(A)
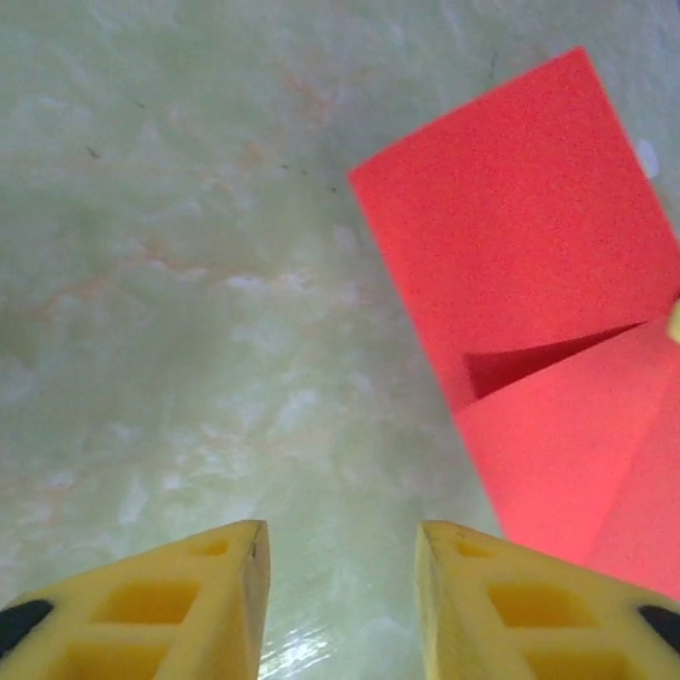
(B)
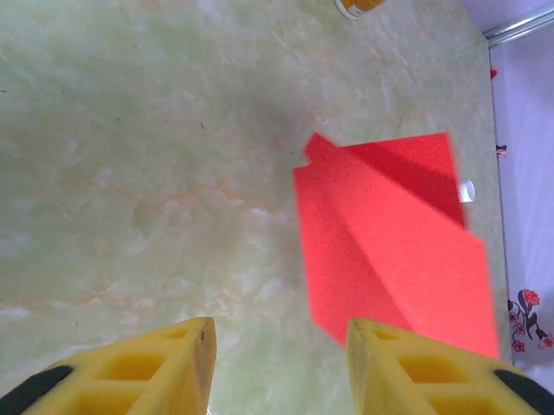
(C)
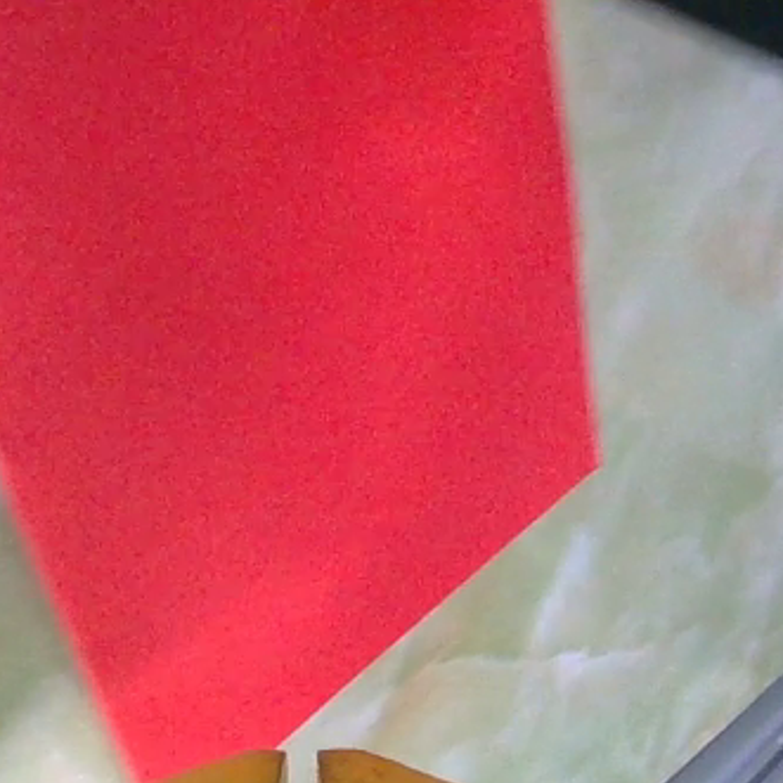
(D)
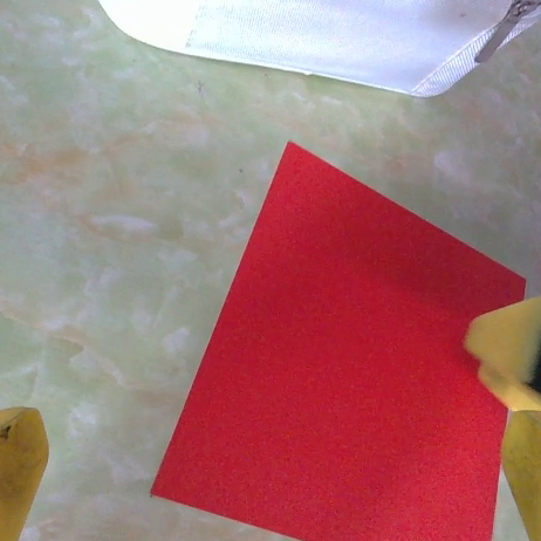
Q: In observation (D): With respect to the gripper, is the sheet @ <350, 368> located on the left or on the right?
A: Relative to the gripper, the sheet @ <350, 368> is on the right.
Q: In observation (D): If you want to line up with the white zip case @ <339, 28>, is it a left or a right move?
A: The lateral correction needed for the white zip case @ <339, 28> is to the right.
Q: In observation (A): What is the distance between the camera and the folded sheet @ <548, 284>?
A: The picture puts the folded sheet @ <548, 284> at a depth of 20.4 centimeters.
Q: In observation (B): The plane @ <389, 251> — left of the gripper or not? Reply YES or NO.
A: NO
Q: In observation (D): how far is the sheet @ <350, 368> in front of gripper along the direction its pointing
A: For the fingertips to be even with the sheet @ <350, 368>, the arm must advance 12.5 centimeters.
